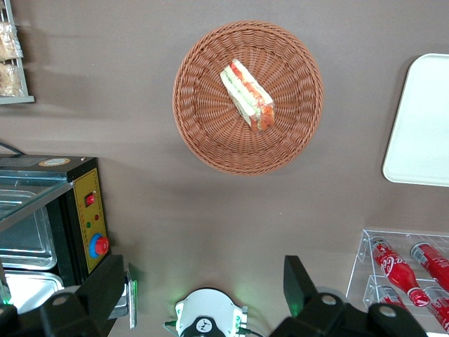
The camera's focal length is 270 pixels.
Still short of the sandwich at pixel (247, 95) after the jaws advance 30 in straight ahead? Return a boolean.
false
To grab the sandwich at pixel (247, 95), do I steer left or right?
right
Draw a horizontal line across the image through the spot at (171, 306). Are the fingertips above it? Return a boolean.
true
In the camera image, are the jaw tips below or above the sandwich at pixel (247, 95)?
below
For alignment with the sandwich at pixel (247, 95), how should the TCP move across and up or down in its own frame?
2.0 in right, then 5.2 in up
